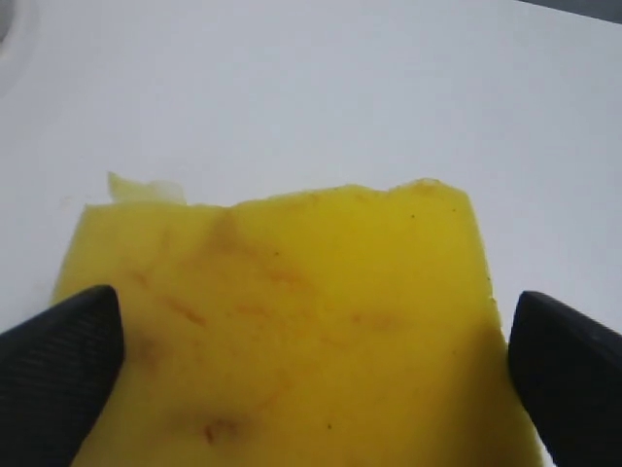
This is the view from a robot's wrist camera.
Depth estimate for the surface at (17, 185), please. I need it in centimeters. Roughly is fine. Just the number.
22
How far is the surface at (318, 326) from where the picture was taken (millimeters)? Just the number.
124
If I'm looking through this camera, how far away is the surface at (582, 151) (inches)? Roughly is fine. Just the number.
10
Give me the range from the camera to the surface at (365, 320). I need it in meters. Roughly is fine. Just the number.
0.13
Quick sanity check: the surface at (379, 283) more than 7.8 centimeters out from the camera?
yes
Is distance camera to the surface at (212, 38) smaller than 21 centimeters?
no
